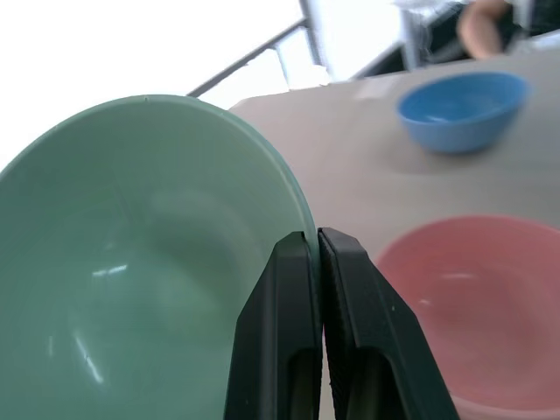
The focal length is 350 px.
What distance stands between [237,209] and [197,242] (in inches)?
0.99

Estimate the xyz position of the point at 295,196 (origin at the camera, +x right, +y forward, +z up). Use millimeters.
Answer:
(4, 92, 4)

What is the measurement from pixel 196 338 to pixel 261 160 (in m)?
0.08

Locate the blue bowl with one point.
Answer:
(463, 109)

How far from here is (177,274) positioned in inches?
5.56

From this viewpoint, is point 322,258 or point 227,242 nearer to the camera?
point 322,258

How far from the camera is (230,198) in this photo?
123mm

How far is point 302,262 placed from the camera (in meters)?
0.07

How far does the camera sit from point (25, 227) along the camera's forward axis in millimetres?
132

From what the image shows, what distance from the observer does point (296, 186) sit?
0.09 m

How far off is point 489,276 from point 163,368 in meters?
0.23

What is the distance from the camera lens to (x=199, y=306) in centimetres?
13.8

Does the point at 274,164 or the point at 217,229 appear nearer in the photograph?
the point at 274,164

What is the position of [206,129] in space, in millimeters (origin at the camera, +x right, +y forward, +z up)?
(-23, 110, 26)

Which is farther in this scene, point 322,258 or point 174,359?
point 174,359

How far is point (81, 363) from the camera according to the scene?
137 millimetres

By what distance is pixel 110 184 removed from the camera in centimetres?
13.5

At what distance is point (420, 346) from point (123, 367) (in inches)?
4.84
